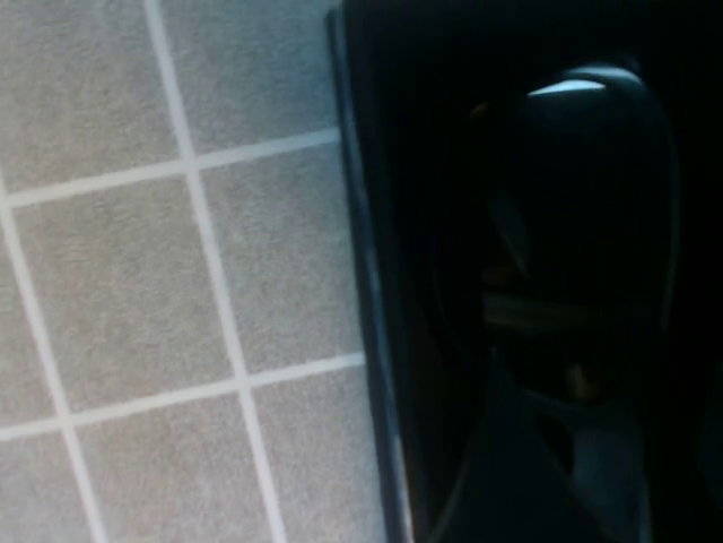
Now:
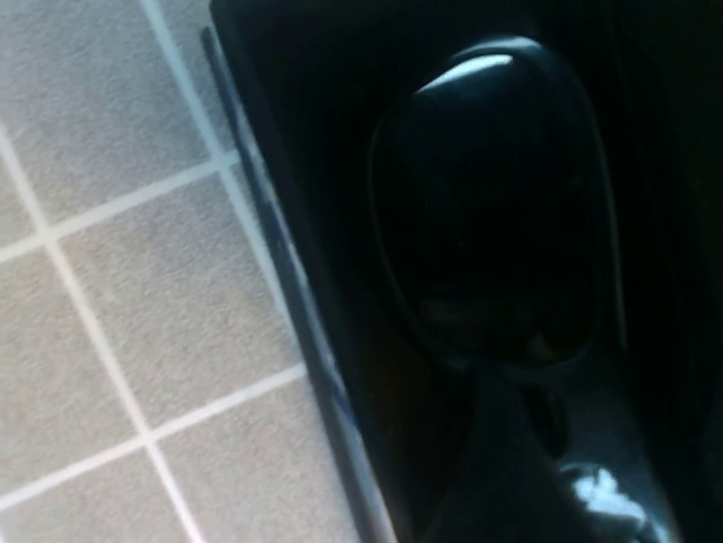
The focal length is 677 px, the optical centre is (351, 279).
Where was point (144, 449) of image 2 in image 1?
[236, 393]
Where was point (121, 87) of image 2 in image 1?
[296, 29]
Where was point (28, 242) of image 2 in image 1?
[170, 166]
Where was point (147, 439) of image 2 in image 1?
[242, 384]
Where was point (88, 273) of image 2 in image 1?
[222, 209]
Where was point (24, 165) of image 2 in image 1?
[182, 88]
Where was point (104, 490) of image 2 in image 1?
[189, 424]
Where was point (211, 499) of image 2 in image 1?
[291, 455]
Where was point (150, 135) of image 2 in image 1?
[314, 84]
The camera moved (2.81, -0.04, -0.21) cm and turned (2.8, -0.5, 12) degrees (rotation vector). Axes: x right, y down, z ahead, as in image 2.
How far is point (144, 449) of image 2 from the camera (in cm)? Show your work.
Match in image 1: (236, 393)
Lens distortion: small
Corrected for the turn = (236, 393) rotated by (-2.8, 0.5, -12) degrees = (271, 448)
Parallax in x = 271 - 144 = 127 px
Pixels from centre = 271 - 351 = -80 px
Depth = (focal length * move right - pixels from centre * move ahead) / parallax = (677 * 2.81 - (-80) * (-0.21)) / 127 = (1902.37 - 16.8) / 127 = 1885.57 / 127 = 14.8 cm
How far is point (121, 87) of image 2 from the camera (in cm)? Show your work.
Match in image 1: (296, 29)
Lens distortion: small
Corrected for the turn = (296, 29) rotated by (-2.8, 0.5, -12) degrees = (256, 82)
Parallax in x = 256 - 121 = 135 px
Pixels from centre = 256 - 351 = -95 px
Depth = (focal length * move right - pixels from centre * move ahead) / parallax = (677 * 2.81 - (-95) * (-0.21)) / 135 = (1902.37 - 19.95) / 135 = 1882.42 / 135 = 13.9 cm
